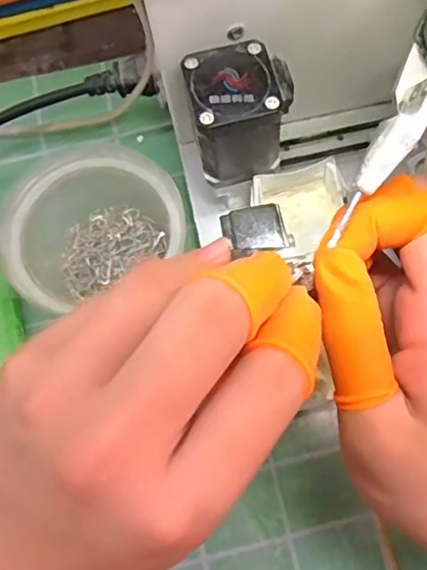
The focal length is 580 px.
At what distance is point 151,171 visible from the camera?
1.085 ft

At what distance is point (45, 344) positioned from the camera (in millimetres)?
173

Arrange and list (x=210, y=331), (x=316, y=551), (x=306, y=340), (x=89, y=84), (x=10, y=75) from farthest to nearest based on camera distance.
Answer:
1. (x=10, y=75)
2. (x=89, y=84)
3. (x=316, y=551)
4. (x=306, y=340)
5. (x=210, y=331)

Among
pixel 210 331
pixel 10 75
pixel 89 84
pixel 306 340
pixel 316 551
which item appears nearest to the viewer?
pixel 210 331

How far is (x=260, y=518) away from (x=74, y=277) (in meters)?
0.174

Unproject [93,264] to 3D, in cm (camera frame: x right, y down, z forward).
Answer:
(-7.0, -1.2, 34.8)

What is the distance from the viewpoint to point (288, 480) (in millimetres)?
318

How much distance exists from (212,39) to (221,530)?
0.255m

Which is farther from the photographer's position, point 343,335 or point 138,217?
point 138,217

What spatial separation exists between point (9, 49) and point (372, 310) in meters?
0.345

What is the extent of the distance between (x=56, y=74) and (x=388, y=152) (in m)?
0.294

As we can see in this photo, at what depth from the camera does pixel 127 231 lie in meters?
0.358

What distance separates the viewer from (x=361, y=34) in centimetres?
31.0

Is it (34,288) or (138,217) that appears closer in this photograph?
(34,288)

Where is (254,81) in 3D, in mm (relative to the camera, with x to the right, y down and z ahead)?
(20, -94, 272)

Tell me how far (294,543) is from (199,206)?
19.9cm

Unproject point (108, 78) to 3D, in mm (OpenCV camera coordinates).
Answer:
(-60, -120, 348)

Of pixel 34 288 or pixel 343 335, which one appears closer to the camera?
pixel 343 335

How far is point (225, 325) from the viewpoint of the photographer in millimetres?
149

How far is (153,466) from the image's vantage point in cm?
14.9

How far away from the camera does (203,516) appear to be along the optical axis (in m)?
0.150

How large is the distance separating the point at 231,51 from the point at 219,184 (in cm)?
6.8

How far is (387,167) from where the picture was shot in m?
0.192
